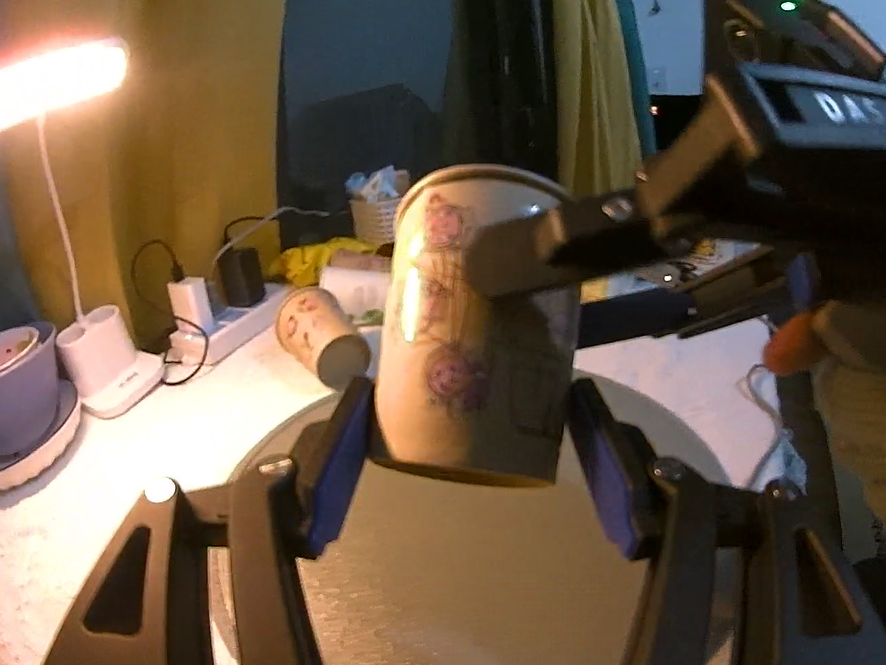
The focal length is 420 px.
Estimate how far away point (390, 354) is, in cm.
10.6
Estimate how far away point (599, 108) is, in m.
1.130
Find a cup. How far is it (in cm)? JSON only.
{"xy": [473, 376], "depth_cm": 9.7}
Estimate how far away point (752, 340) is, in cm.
36.2
